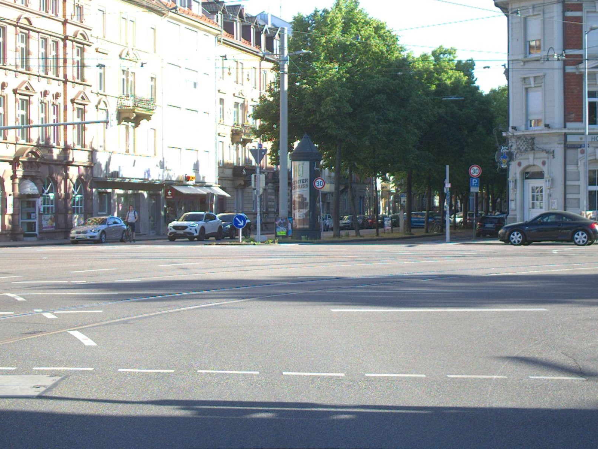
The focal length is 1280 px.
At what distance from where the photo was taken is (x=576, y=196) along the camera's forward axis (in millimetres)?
57658

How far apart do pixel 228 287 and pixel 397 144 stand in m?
54.2

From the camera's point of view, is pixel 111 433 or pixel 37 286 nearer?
pixel 111 433

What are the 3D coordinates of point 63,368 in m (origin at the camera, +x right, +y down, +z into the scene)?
(-2.01, 1.22, 10.92)

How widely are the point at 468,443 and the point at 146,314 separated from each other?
28.3 ft

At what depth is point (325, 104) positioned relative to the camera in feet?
220

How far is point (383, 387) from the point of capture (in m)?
10.4

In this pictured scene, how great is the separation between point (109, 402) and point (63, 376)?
1.32 metres

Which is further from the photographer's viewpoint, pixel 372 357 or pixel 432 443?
pixel 372 357

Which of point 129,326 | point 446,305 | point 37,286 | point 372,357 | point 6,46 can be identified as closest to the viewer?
point 372,357

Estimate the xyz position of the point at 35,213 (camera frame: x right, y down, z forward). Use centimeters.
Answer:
(-1437, -57, 6971)

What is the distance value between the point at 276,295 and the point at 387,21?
172ft

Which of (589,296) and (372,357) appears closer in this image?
(372,357)

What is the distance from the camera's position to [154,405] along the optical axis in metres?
9.15

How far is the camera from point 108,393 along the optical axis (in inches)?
379

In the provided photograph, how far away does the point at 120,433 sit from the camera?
8.18 metres

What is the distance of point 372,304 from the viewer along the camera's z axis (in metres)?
18.1

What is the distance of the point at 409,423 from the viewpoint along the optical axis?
8.85 metres

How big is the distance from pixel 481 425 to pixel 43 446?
9.69ft

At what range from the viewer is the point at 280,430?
8.39 m

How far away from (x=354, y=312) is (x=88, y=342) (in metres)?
4.77

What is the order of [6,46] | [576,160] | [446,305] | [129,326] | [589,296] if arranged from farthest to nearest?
[6,46]
[576,160]
[589,296]
[446,305]
[129,326]

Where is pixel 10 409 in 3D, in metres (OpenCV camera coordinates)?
(-1.98, 1.26, 8.76)
